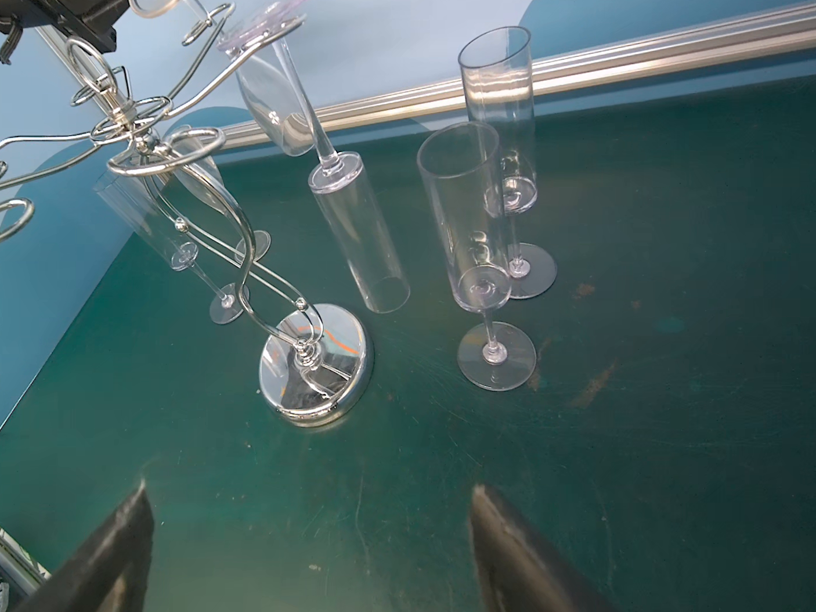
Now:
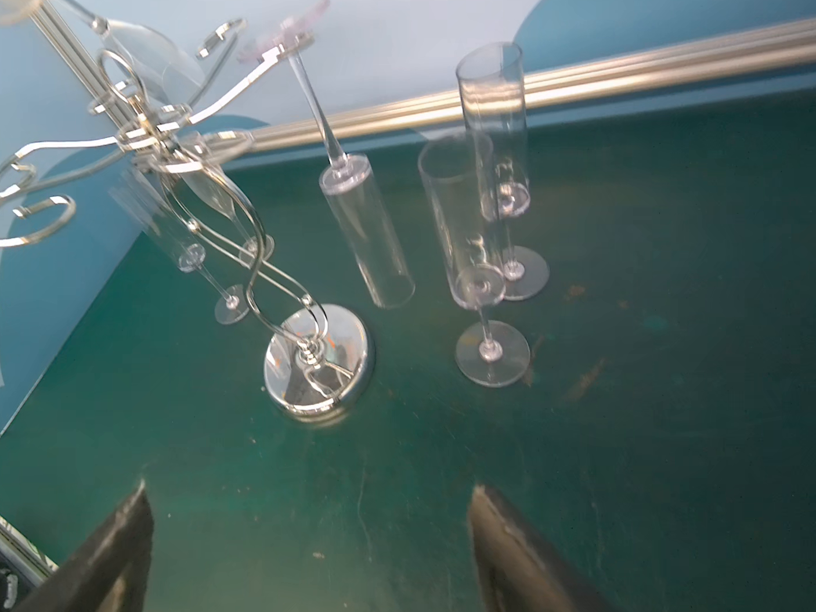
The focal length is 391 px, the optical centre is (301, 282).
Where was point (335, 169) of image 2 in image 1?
[325, 168]
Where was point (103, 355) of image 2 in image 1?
[97, 355]
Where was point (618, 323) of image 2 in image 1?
[630, 324]
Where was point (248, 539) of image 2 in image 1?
[242, 549]
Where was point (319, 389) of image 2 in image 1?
[316, 393]
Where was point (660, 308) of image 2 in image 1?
[674, 308]
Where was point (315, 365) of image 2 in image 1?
[312, 367]
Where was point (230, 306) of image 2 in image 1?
[225, 305]
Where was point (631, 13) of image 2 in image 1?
out of view
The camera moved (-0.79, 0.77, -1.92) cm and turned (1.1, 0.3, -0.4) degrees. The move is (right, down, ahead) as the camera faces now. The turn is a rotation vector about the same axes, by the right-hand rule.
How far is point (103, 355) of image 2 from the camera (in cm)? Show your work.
Match in image 1: (97, 355)
Lens distortion: small
With the camera's turn undone = (97, 355) rotated by (-1.1, -0.3, 0.4) degrees = (93, 362)
Shift in x = 93 - 103 = -10 px
Pixels from centre = 93 - 301 = -208 px
Depth = (focal length * move right - pixels from centre * move ahead) / shift = (391 * (-0.79) - (-208) * (-1.92)) / (-10) = (-308.89 - 399.36) / (-10) = -708.25 / (-10) = 70.8 cm
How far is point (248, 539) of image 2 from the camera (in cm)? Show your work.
Match in image 1: (242, 549)
Lens distortion: small, but non-square pixels can throw off triangulation
Estimated depth ≈ 40.8 cm
